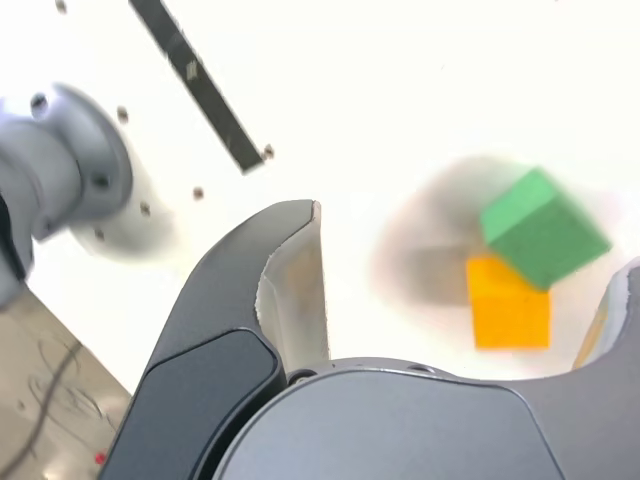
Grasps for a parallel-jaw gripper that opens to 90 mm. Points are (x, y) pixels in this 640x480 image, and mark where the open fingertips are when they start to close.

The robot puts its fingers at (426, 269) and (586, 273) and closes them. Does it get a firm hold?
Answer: Yes

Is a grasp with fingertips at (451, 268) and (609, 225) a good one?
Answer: Yes

